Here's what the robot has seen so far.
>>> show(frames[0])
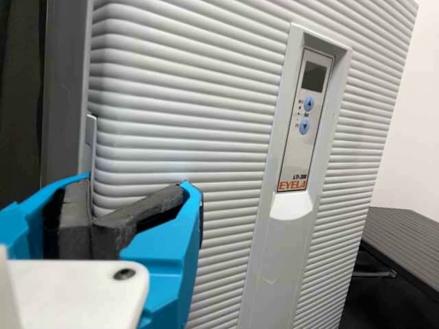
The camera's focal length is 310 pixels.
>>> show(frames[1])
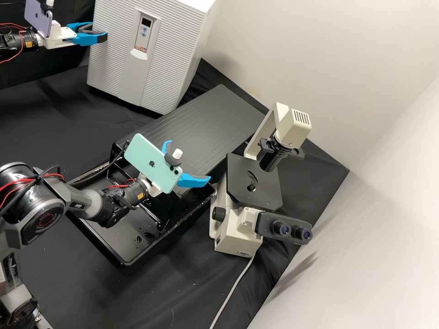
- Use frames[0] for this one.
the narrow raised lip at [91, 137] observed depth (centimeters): 17.2
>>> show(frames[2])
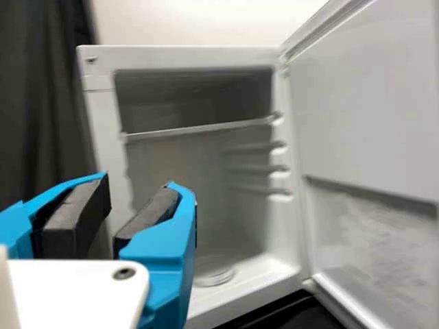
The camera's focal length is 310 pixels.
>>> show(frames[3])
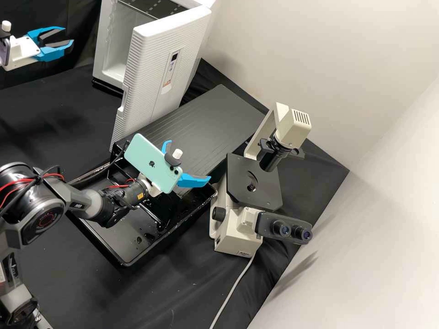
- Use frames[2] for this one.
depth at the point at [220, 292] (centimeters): 42.0
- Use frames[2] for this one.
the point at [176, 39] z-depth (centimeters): 69.2
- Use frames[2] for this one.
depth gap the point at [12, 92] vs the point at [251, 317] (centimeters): 11.9
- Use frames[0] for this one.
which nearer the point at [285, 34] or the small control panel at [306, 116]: point at [285, 34]
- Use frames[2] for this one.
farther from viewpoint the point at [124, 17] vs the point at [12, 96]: point at [124, 17]
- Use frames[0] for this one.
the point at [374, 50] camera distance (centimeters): 27.3
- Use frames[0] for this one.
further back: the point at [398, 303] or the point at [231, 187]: point at [398, 303]
